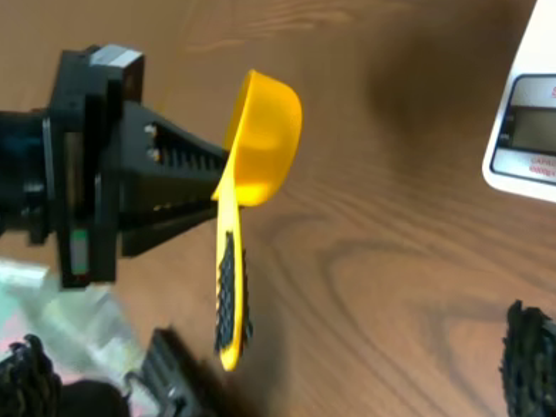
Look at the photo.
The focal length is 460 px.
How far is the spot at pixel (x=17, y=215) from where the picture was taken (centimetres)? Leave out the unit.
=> 18.7
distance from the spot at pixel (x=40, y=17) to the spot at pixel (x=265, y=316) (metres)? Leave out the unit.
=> 0.640
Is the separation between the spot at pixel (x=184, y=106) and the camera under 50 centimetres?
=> No
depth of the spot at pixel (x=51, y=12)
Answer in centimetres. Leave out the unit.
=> 74.1
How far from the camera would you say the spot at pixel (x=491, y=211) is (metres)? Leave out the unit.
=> 0.269
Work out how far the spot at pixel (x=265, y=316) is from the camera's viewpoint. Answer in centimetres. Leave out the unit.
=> 41.7
